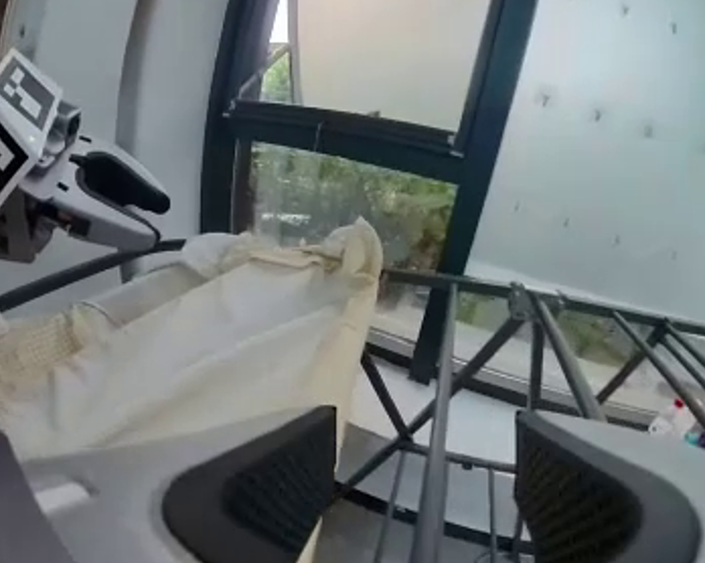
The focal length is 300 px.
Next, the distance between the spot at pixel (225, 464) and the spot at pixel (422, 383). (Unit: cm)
I'd say 93.3 cm.
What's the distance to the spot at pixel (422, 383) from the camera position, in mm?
About 917 mm from the camera.
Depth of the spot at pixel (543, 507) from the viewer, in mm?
The camera is 65 mm from the spot at pixel (543, 507).
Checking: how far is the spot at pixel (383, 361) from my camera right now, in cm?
The camera is 99.3 cm from the spot at pixel (383, 361).
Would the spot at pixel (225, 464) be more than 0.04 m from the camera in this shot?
yes
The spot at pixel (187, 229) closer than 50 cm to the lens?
no
